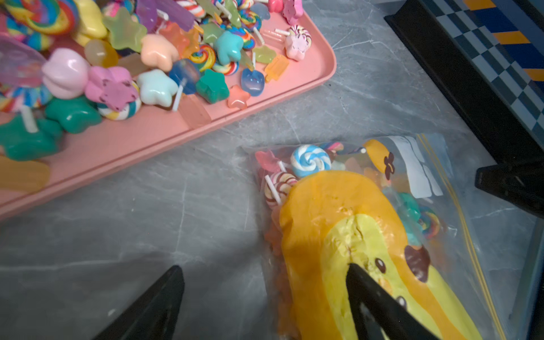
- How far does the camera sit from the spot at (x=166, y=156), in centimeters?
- 12.1 cm
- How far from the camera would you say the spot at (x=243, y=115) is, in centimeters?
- 13.6 cm
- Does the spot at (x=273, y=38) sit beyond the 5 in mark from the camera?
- yep
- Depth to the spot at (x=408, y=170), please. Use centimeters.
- 15.4 cm
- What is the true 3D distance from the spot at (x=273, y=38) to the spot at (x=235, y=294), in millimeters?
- 200 mm
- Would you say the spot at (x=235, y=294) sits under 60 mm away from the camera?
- nope
